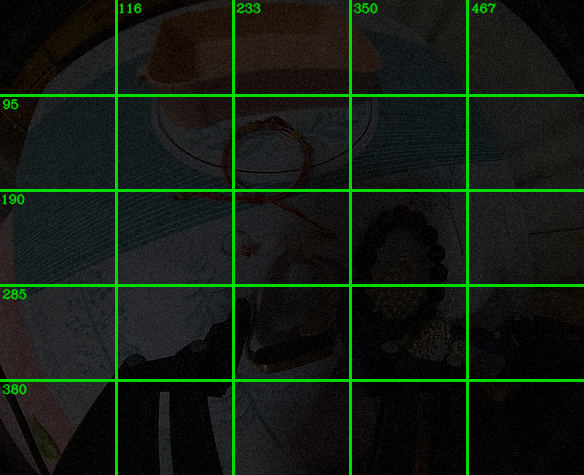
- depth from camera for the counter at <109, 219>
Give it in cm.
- 12.4 centimetres
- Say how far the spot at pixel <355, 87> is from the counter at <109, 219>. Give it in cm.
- 20.9 centimetres
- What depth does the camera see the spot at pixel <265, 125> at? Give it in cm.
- 14.3 centimetres
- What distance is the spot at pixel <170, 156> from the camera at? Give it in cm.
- 13.6 centimetres
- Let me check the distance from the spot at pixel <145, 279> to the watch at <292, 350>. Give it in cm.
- 10.4 centimetres
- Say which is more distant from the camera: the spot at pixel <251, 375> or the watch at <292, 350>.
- the spot at pixel <251, 375>
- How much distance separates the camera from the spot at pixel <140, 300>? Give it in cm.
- 12.4 centimetres
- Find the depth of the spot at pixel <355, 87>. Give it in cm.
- 13.5 centimetres
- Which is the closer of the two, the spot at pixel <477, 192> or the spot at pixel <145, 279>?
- the spot at pixel <145, 279>
